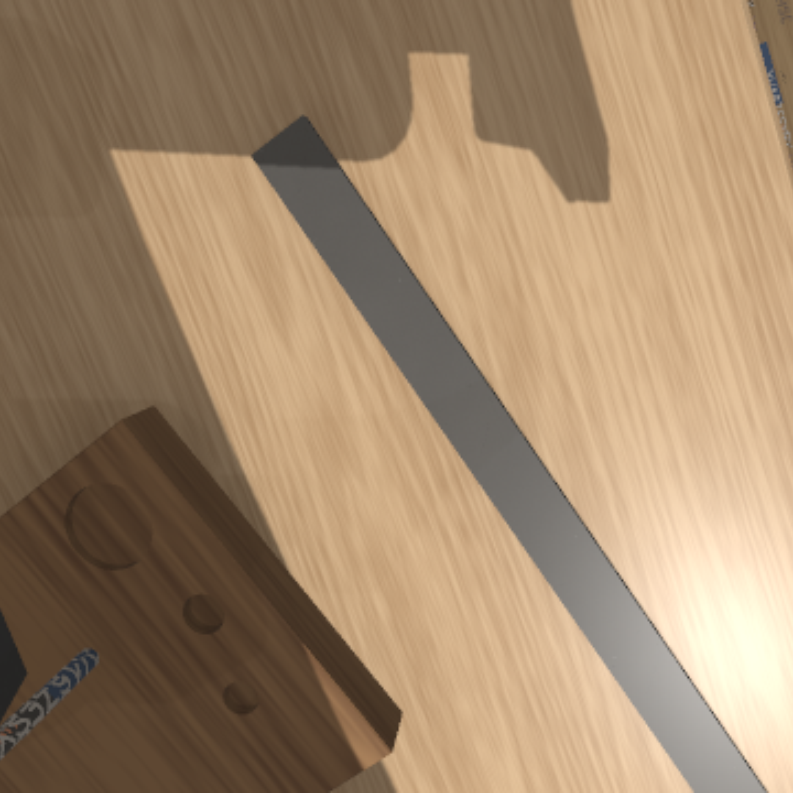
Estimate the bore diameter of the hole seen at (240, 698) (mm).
9mm
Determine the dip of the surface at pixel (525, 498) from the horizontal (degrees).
0°
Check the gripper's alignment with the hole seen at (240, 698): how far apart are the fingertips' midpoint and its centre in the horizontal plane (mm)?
90mm
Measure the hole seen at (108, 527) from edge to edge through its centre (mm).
23mm
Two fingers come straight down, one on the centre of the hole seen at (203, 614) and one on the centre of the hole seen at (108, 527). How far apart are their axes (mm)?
32mm
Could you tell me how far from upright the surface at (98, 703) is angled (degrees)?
90°
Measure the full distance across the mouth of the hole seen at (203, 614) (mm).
11mm
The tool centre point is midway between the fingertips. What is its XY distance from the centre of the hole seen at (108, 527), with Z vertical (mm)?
95mm
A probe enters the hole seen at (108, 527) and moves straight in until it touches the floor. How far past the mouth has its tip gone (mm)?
3mm
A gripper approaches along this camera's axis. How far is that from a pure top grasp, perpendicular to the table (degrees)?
15°
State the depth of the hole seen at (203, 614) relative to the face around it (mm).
5mm
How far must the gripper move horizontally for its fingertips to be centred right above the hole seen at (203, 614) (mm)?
82mm
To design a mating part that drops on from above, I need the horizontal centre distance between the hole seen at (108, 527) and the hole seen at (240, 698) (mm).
55mm
